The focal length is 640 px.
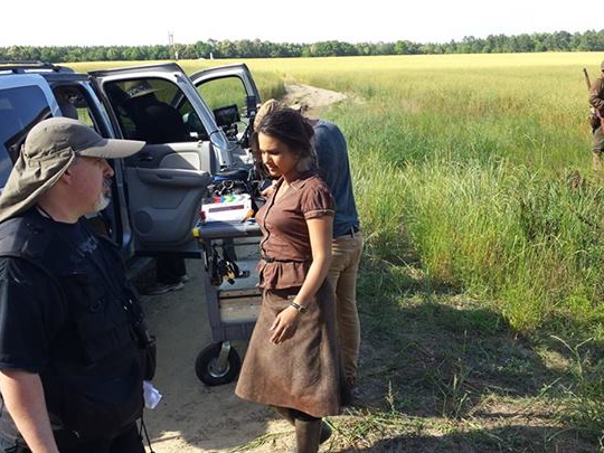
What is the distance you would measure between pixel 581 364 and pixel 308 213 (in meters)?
2.29

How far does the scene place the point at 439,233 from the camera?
5185 millimetres

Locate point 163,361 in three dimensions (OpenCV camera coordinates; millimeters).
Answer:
(-884, 868, 4117)

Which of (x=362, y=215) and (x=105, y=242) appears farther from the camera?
(x=362, y=215)

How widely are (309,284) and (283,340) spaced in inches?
10.9

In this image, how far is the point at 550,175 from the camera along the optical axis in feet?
23.0

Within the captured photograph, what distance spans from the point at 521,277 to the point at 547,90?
14.8 m

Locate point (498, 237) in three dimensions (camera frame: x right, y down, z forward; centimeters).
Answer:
(155, 9, 496)

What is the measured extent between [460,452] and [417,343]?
1.07 metres

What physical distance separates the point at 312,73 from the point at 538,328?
41.5 meters

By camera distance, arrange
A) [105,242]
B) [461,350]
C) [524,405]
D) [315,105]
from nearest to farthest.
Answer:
[105,242]
[524,405]
[461,350]
[315,105]

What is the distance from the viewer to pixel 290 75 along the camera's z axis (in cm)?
4563

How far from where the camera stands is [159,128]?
18.0 ft

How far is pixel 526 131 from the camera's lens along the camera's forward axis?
11399mm

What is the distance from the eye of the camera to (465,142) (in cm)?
1036

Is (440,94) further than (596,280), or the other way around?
(440,94)

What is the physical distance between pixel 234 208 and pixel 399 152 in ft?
20.7

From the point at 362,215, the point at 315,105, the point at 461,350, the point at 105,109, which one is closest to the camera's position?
the point at 461,350

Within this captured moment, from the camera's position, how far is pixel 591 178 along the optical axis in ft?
23.1

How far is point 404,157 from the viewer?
30.1 feet

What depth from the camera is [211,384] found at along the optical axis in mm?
3739

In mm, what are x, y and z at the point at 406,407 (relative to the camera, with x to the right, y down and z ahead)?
(560, 969, 3382)

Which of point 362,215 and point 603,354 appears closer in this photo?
point 603,354
